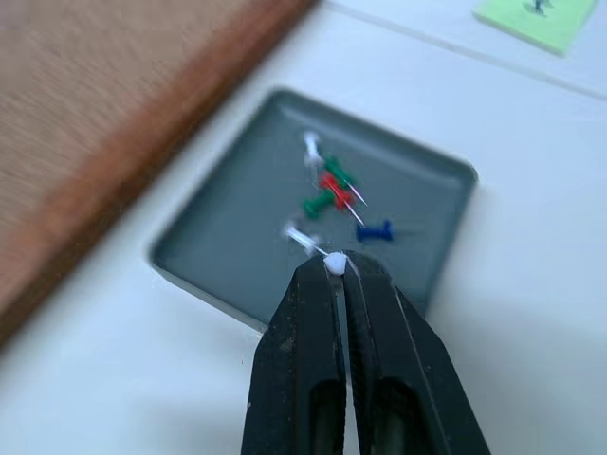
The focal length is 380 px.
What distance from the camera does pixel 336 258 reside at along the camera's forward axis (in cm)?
8.9

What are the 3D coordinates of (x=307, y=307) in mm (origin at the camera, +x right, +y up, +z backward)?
(2, -15, -70)

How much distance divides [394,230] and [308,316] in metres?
0.098

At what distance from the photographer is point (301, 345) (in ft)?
0.204

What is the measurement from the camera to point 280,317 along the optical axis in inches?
2.84

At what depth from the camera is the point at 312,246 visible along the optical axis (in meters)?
0.151

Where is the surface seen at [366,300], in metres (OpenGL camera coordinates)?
(0.013, -0.014, -0.071)

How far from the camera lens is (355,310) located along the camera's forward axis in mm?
72

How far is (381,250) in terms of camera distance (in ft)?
0.507

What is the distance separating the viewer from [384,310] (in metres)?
0.069

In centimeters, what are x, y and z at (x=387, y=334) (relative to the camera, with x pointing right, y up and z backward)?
(1.5, -1.8, -6.4)

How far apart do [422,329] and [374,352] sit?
0.011 metres

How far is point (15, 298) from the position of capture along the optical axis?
4.70 inches

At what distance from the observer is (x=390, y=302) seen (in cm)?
7.1
